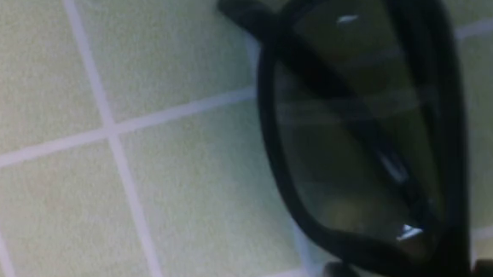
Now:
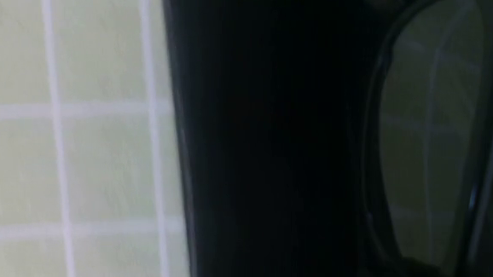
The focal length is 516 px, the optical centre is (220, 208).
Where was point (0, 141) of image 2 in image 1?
out of view
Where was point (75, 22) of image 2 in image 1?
out of view
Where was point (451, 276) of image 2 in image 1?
on the gripper
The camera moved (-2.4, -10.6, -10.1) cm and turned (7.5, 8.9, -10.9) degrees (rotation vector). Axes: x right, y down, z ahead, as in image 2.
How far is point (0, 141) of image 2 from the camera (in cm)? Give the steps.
Match in image 1: out of view, so can't triangulate
Estimated depth ≈ 22.7 cm
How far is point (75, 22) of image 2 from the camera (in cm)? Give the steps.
Match in image 1: out of view, so can't triangulate
Estimated depth ≈ 22.3 cm
